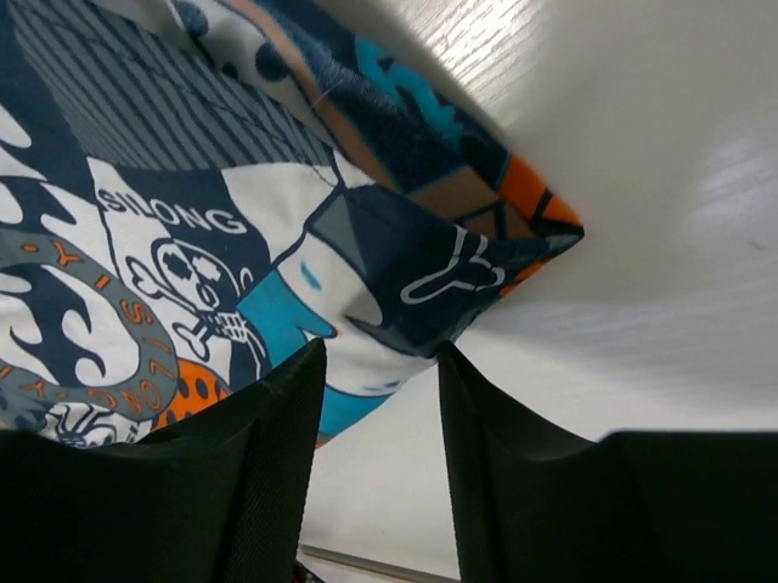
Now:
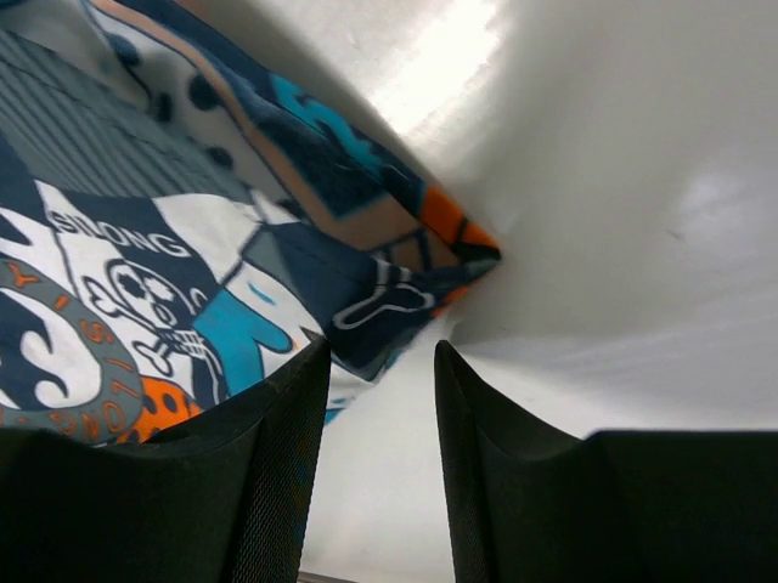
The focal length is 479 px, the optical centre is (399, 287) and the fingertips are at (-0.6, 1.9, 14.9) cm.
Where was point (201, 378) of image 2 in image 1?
[240, 362]
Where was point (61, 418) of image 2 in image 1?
[98, 395]
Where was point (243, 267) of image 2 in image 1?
[303, 243]
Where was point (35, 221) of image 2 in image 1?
[83, 200]
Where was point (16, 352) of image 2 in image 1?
[57, 330]
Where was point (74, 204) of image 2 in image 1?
[127, 181]
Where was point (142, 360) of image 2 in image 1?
[181, 342]
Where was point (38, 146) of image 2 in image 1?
[98, 120]
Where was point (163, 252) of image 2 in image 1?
[217, 229]
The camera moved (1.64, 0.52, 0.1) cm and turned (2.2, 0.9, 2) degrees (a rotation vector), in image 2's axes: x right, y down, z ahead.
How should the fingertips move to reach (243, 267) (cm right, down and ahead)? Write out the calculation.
Same point in image 1: (303, 243)
Lens distortion: small
Without the rotation = (303, 243) rotated by (-2.2, -0.9, -2) degrees = (294, 265)
Disparity in x = 294 - 243 = 51 px
Pixels from centre = 294 - 399 = -105 px
Depth = (focal length * move right - pixels from centre * move ahead) / disparity = (479 * 1.64 - (-105) * 0.1) / 51 = (785.56 - (-10.5)) / 51 = 796.06 / 51 = 15.6 cm
Right of the camera = (x - centre x) * depth / focal length = (243 - 399) * 15.6 / 479 = -5.1 cm
Down from the camera = (y - centre y) * depth / focal length = (267 - 287) * 15.6 / 479 = -0.7 cm
From the fingertips = (right, down, depth) - fingertips = (-5.1, -0.7, 15.6) - (-0.6, 1.9, 14.9) = (-4.5, -2.6, 0.7) cm
Would closing now pinch that exact spot? no
